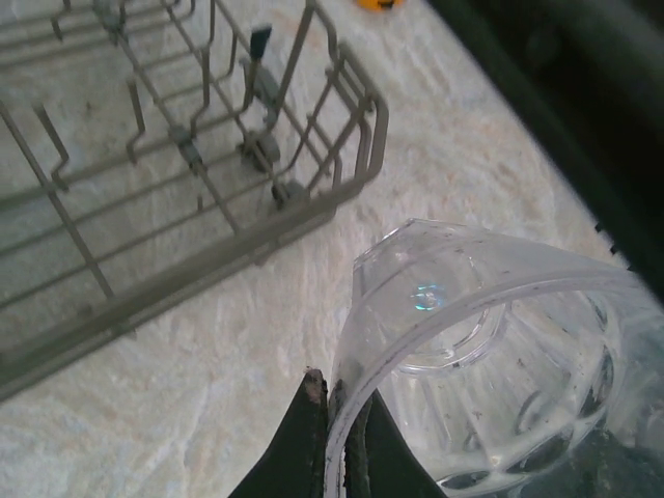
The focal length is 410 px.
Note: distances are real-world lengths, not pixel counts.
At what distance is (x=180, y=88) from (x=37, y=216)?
14.6 centimetres

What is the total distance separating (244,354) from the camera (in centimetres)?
28.9

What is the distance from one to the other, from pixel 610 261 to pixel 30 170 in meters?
0.53

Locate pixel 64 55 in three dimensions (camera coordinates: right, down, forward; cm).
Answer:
(-20.6, -15.1, 31.1)

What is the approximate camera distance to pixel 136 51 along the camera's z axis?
0.33 metres

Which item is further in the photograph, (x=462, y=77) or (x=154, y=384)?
(x=462, y=77)

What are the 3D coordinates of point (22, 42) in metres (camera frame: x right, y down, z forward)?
(-0.233, -0.157, 0.304)

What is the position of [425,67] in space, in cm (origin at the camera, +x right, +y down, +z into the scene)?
(10.0, -19.2, 42.4)

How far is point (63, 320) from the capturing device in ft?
0.86

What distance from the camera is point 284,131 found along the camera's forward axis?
13.83 inches

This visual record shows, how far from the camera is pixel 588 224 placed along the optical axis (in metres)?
0.43

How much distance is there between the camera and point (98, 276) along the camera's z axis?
0.28 metres

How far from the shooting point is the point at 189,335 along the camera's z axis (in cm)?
28.2

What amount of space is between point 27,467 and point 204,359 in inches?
4.45

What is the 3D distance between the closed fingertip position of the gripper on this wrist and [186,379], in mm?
210

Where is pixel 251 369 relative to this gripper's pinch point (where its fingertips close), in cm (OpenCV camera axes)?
(-5.7, 5.1, 19.1)

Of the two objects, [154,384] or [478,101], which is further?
[478,101]

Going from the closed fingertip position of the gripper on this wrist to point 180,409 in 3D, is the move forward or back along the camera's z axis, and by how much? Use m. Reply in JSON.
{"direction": "forward", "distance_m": 0.171}

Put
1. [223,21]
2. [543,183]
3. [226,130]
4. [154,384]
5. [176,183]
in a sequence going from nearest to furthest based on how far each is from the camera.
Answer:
[154,384], [176,183], [226,130], [223,21], [543,183]

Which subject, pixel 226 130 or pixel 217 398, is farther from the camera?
pixel 226 130

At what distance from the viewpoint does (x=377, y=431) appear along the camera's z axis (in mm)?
67

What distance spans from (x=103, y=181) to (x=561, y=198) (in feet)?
1.42

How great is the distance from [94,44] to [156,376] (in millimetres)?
262

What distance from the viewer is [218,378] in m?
0.28

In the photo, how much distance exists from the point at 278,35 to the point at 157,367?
1.008 feet

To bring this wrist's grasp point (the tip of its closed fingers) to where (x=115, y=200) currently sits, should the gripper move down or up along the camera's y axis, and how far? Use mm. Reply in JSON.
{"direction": "up", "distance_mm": 69}

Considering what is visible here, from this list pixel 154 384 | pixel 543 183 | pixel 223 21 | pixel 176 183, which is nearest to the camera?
pixel 154 384
